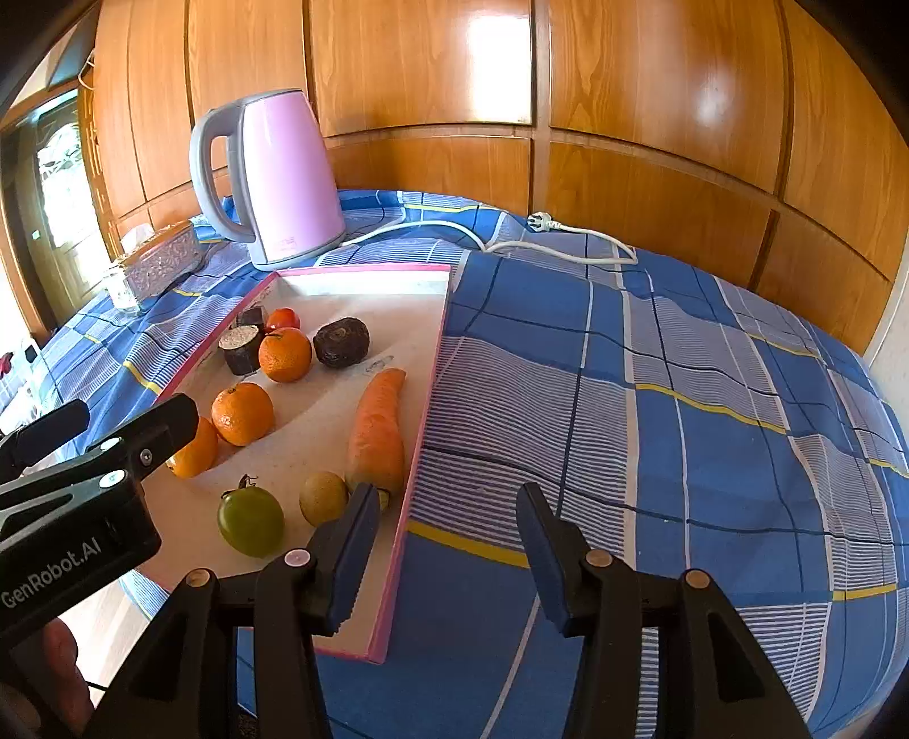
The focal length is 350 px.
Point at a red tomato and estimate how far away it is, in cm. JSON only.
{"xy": [282, 319], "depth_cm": 25.5}
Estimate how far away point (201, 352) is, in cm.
22.5
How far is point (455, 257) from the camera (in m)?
0.35
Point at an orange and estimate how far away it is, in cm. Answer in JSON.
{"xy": [241, 411], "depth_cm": 17.6}
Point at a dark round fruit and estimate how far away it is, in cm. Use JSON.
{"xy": [342, 342], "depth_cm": 23.2}
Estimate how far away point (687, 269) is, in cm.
38.5
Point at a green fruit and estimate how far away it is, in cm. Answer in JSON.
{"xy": [250, 517], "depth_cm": 13.1}
